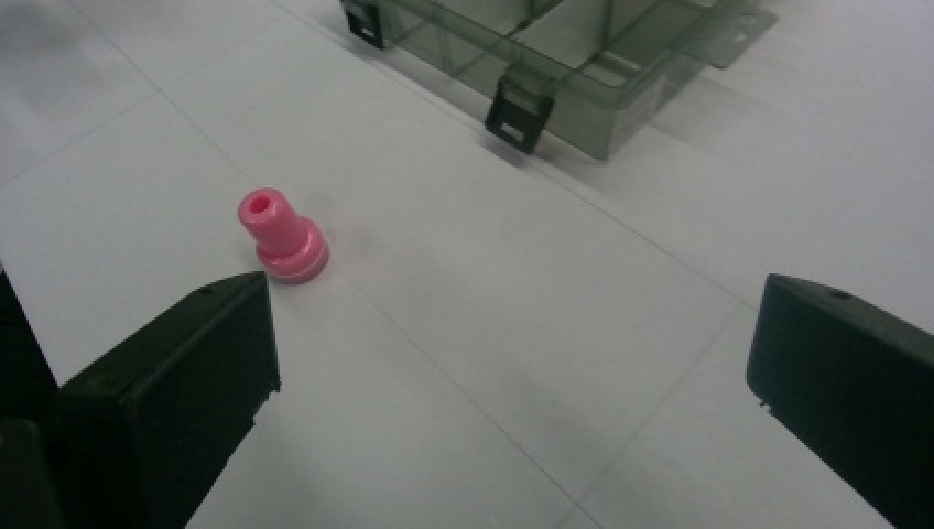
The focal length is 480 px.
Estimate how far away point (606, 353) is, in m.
0.167
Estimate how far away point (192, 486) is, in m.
0.065
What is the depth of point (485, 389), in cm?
16.6
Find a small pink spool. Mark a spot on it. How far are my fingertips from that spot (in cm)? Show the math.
Where the fingertips would meet: at (504, 291), depth ≈ 11.2 cm
Small pink spool: at (294, 252), depth ≈ 18.5 cm
Ahead = object depth - fingertip depth = 18.5 - 11.2 = 7.3 cm
Right of the fingertips ≈ -7.5 cm
Down from the fingertips ≈ -1.1 cm
Straight-line distance = √(ahead² + right² + down²) = √(7.3² + (-7.5)² + (-1.1)²) = 10.5 cm
